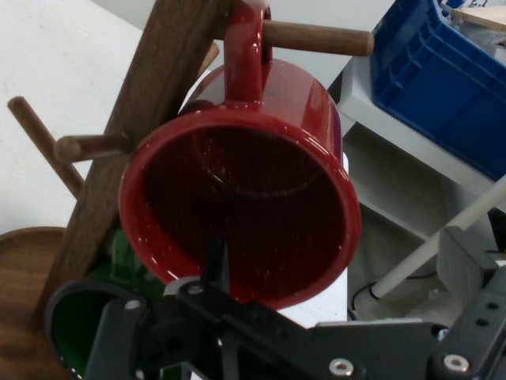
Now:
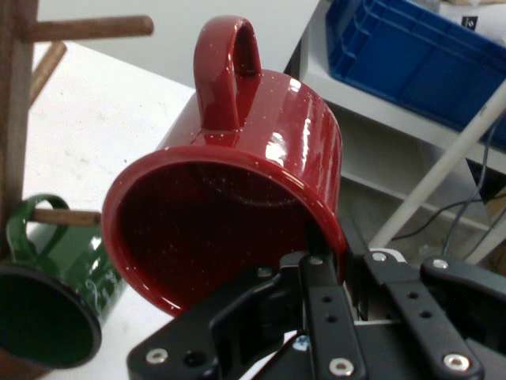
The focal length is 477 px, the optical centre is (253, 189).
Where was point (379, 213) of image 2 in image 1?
[391, 248]
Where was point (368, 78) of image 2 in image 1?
[411, 111]
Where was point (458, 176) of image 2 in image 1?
[477, 224]
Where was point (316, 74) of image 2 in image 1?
[359, 98]
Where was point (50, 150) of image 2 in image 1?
hidden
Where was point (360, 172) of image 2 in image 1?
[384, 205]
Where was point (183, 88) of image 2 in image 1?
hidden
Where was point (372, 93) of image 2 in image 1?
[413, 126]
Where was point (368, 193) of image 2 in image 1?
[382, 226]
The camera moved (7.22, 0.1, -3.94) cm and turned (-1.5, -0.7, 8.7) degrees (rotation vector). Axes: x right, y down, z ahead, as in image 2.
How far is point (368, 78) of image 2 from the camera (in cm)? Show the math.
Same point in image 1: (411, 111)
Lens distortion: small
Corrected for the turn = (411, 111) rotated by (1.5, 0.7, -8.7) degrees = (404, 74)
Parallax in x = 404 - 368 = 36 px
Pixels from centre = 404 - 253 = 151 px
Depth = (focal length × move right - pixels from centre × move ahead) / parallax = (477 × 7.22 - 151 × (-3.94)) / 36 = (3443.94 - (-594.94)) / 36 = 4038.88 / 36 = 112.2 cm
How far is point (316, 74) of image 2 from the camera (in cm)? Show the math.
Same point in image 1: (359, 98)
Lens distortion: small
Corrected for the turn = (359, 98) rotated by (1.5, 0.7, -8.7) degrees = (350, 69)
Parallax in x = 350 - 316 = 34 px
Pixels from centre = 350 - 253 = 97 px
Depth = (focal length × move right - pixels from centre × move ahead) / parallax = (477 × 7.22 - 97 × (-3.94)) / 34 = (3443.94 - (-382.18)) / 34 = 3826.12 / 34 = 112.5 cm
